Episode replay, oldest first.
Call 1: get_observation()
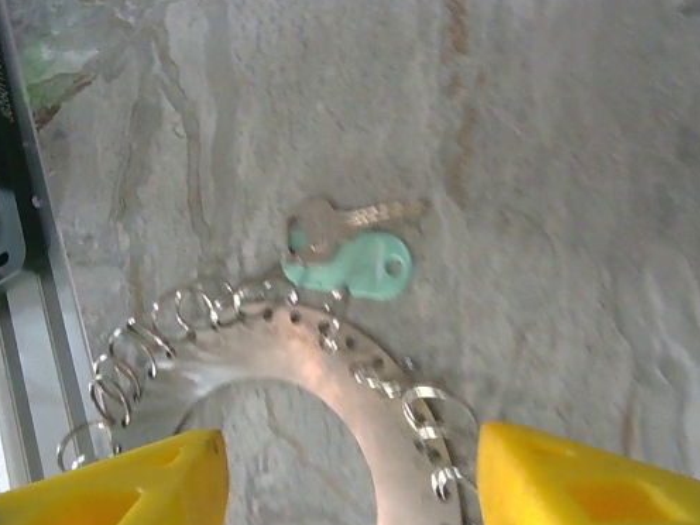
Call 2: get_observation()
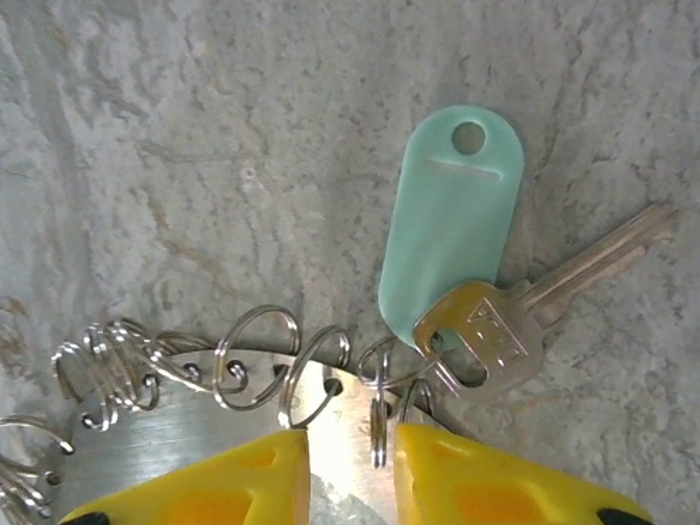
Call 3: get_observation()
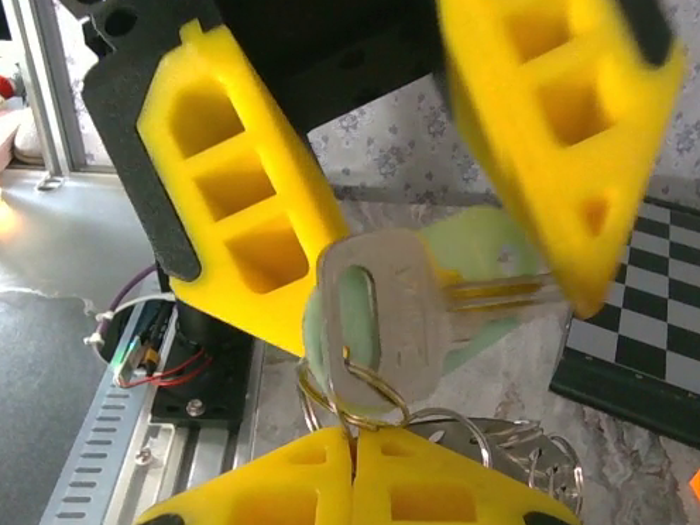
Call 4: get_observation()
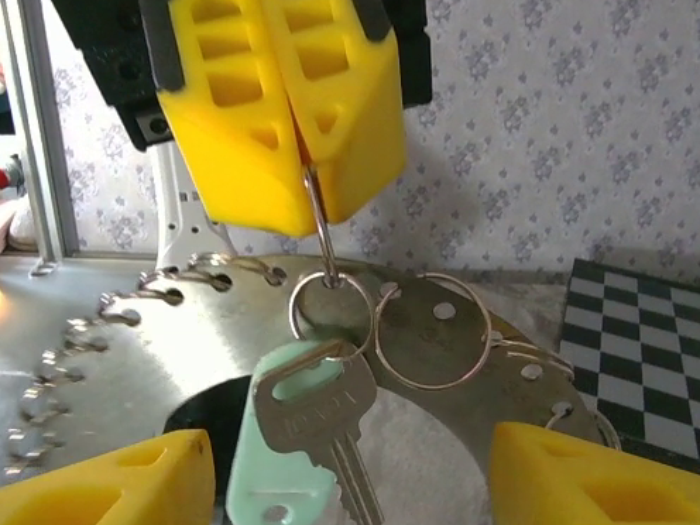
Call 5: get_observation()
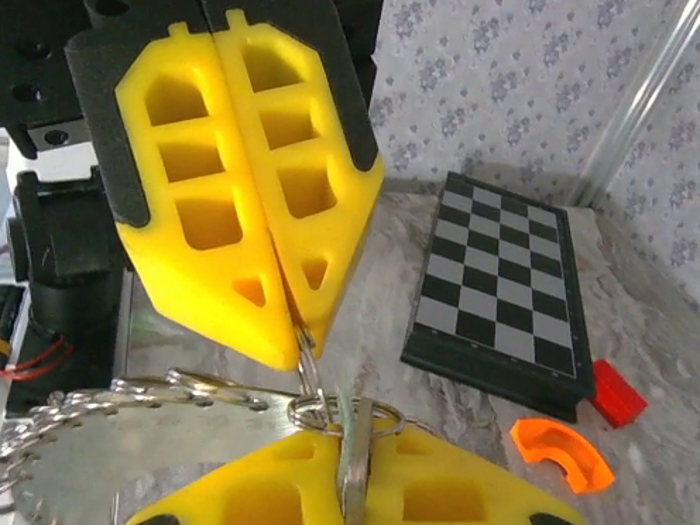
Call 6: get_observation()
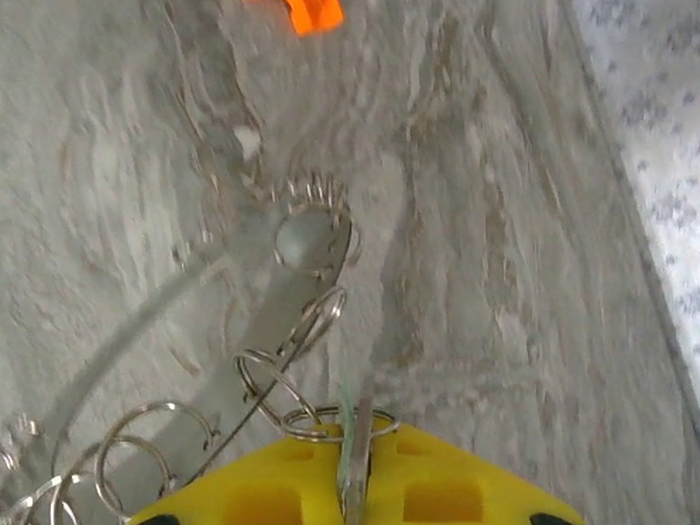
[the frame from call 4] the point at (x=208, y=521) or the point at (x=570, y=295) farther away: The point at (x=570, y=295).
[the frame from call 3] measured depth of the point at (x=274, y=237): 8.8 cm.
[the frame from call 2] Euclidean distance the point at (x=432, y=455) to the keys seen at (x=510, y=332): 3.8 cm.
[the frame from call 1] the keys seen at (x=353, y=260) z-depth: 19.5 cm.
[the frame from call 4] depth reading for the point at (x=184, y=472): 8.0 cm.
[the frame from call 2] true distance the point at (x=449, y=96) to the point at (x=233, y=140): 4.5 cm.
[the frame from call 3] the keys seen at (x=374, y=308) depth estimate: 7.9 cm.
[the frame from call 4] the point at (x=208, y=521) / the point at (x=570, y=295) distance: 65.3 cm.
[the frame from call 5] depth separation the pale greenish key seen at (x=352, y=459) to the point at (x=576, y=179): 87.8 cm.
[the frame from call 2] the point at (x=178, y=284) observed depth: 12.7 cm.
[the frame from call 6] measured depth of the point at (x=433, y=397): 43.9 cm.
